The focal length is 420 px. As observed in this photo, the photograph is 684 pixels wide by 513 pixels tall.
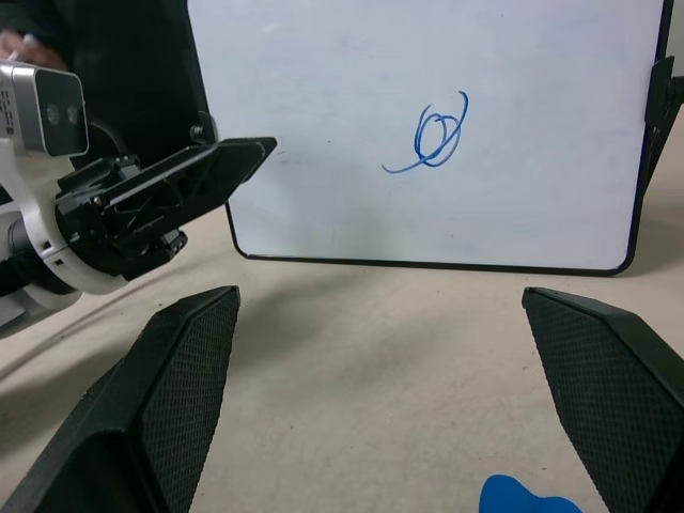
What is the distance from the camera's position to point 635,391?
6.5 cm

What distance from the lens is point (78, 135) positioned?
21.5 cm

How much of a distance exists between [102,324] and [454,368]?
265 millimetres

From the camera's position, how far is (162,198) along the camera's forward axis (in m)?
0.21

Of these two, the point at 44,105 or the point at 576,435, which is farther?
the point at 44,105

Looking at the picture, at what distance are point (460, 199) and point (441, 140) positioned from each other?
0.04m

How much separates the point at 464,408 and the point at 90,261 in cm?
19.9

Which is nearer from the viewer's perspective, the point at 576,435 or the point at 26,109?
the point at 576,435

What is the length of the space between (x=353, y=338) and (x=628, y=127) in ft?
0.64

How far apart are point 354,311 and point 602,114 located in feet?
0.60

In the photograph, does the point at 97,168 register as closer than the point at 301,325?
Yes

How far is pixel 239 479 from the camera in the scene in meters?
0.19

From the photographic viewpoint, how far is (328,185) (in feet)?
1.02

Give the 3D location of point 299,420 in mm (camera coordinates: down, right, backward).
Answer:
(82, -18, -211)

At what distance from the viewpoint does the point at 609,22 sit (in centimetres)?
21.2

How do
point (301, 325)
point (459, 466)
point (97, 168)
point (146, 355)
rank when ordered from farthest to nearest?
1. point (301, 325)
2. point (97, 168)
3. point (459, 466)
4. point (146, 355)

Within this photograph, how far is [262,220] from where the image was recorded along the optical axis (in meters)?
0.34

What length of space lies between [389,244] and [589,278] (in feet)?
0.44

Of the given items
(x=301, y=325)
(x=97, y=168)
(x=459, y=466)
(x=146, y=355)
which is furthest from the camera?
(x=301, y=325)

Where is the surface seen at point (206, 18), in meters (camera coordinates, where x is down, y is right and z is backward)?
(-0.167, -0.091, -0.293)

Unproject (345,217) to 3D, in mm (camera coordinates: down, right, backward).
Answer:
(-29, 7, -318)

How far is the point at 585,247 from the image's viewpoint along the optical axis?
0.26 metres

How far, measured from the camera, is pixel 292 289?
1.037ft
